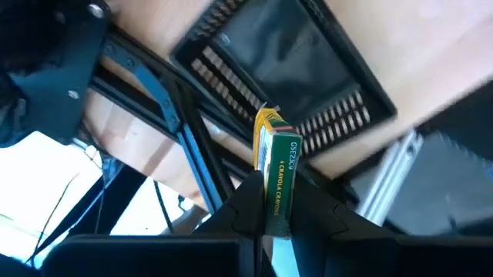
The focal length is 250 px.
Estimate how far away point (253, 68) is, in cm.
24.7
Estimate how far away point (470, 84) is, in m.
0.226
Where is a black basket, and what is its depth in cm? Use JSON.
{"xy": [266, 51], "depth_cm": 23.5}
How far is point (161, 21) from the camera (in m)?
0.235
